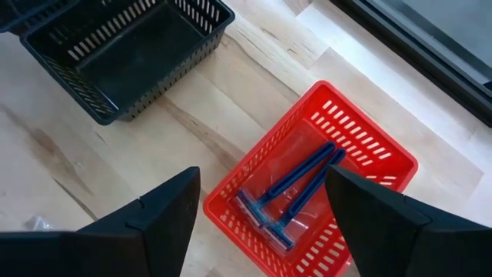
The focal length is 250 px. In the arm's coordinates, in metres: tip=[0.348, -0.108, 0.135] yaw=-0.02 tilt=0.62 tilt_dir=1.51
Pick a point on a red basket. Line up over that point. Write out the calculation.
Red basket: at (385, 154)
Going straight down, the gripper lands at: (252, 193)
Offset right in the image ≈ 0.119 m
Offset up in the image ≈ 0.034 m
Image right, in the arm's axes = (cos(yaw), sin(yaw)) = (cos(-0.02), sin(-0.02)) = (1.000, -0.020)
Image up, in the arm's axes = (-sin(yaw), cos(yaw)) = (0.020, 1.000)
Move = offset right × image right + offset up × image up = 0.119 × (1.000, -0.020) + 0.034 × (0.020, 1.000) = (0.120, 0.032) m
Target = tip + move = (0.348, -0.108) + (0.120, 0.032) = (0.468, -0.076) m
Length of the move = √(0.120² + 0.032²) = 0.124 m
Lined up before moving (within 0.02 m)? 0.124 ≥ 0.02, so no
